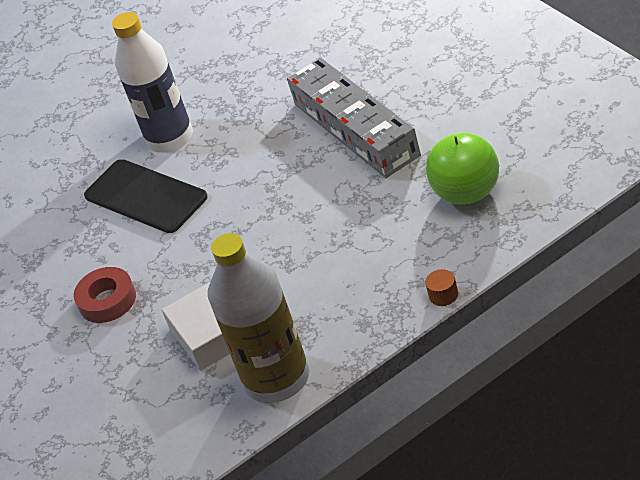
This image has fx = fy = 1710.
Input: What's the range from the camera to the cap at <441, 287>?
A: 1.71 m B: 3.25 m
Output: A
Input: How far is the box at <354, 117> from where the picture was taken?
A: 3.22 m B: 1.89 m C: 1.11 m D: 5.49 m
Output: B
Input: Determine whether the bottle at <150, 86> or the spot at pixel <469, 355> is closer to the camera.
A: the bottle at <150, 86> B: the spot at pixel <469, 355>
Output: A
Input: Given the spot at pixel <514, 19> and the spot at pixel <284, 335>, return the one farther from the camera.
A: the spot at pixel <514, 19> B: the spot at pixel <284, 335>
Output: A
